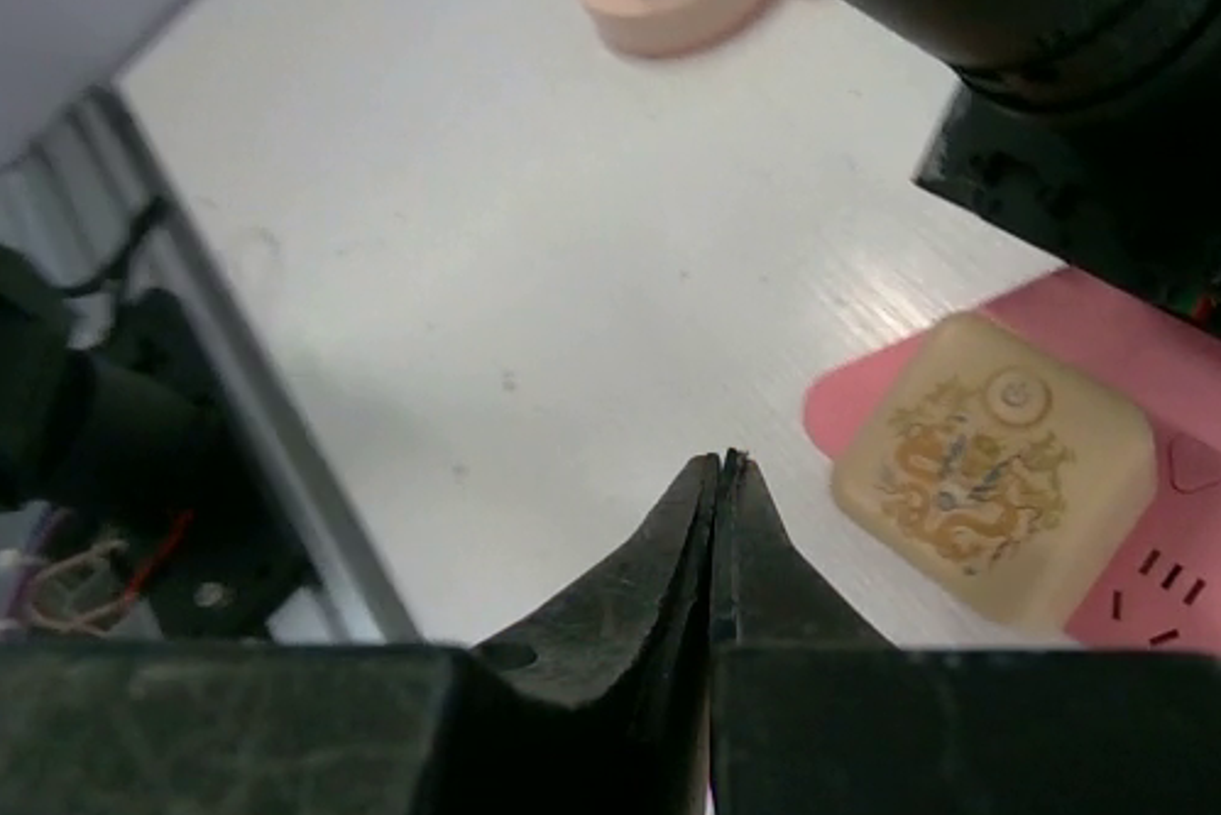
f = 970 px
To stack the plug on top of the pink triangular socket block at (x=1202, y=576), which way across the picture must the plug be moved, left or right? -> right
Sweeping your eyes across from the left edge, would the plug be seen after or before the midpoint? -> after
